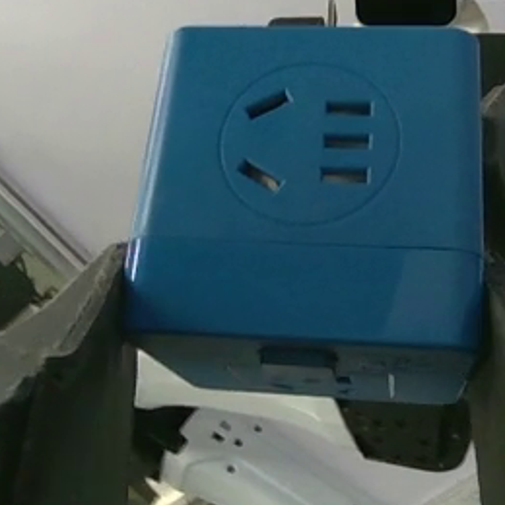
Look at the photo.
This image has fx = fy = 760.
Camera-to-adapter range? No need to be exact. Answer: 12 cm
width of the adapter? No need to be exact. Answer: 6 cm
